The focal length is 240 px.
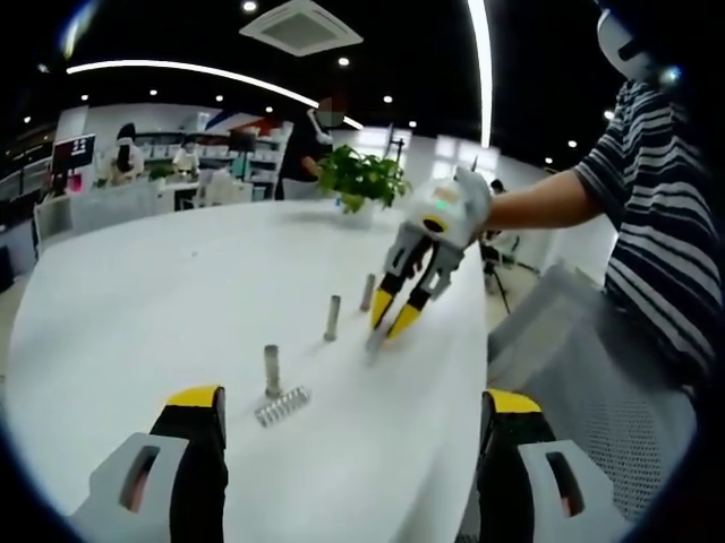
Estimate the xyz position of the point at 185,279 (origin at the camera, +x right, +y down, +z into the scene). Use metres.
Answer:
(-0.308, -0.001, 0.342)

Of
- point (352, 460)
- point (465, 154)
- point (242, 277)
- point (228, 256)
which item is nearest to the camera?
point (352, 460)

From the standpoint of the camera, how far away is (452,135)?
151.09 inches

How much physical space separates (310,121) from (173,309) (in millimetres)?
1433

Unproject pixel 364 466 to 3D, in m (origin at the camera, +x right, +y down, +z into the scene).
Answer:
(0.003, 0.144, 0.144)

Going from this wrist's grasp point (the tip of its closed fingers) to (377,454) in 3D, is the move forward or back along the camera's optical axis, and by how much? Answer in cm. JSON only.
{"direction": "forward", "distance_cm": 4.2}

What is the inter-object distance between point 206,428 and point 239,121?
5560mm

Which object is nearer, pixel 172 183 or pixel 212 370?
pixel 212 370

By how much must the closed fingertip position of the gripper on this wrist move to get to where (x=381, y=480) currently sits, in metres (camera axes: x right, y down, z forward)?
(0.012, 0.093, 0.019)

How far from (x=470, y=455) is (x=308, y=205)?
1405 millimetres

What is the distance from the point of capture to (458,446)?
166mm

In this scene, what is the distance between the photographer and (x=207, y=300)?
0.31 metres

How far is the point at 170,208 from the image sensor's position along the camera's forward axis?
196.6cm

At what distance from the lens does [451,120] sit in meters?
3.67

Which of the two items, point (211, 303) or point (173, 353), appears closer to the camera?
point (173, 353)

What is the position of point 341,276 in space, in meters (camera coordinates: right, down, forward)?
(-0.037, -0.008, 0.475)

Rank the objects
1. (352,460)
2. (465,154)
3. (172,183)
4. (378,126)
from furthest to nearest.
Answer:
1. (378,126)
2. (465,154)
3. (172,183)
4. (352,460)

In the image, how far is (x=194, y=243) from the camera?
506 millimetres

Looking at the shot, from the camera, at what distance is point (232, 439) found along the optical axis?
0.14m

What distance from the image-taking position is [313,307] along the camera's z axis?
353 millimetres

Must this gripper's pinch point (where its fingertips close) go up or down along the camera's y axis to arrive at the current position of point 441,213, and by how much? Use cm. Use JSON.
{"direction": "up", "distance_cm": 12.2}

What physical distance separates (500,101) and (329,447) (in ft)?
14.01

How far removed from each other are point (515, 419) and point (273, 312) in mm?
309

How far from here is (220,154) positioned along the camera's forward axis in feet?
11.91

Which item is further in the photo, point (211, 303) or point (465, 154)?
point (465, 154)

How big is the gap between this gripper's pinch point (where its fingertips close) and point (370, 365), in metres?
0.15

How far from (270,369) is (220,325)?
5.36 inches
